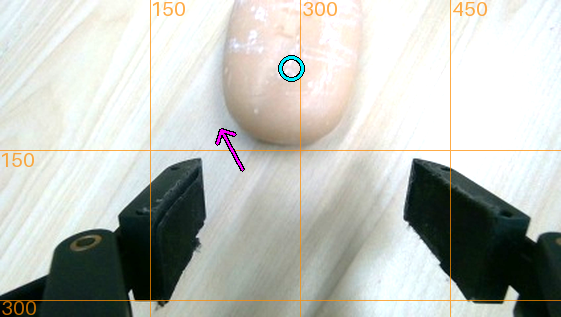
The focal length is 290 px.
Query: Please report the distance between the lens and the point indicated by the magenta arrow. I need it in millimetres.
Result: The depth is 140 mm.
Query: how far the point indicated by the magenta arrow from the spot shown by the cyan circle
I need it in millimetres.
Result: Roughly 48 mm.
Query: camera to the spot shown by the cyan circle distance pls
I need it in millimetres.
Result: About 113 mm from the camera.
